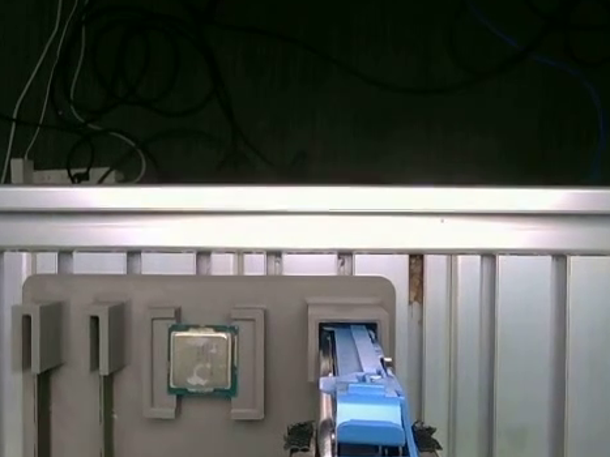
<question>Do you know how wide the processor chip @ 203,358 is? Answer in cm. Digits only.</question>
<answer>3.7</answer>
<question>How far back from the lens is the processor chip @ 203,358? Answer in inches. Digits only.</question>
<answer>10.7</answer>
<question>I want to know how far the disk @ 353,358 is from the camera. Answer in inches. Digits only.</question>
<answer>7.5</answer>
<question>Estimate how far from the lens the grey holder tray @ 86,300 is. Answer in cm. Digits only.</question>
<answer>28.3</answer>
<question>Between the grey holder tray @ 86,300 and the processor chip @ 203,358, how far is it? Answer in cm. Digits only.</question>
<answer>7.3</answer>
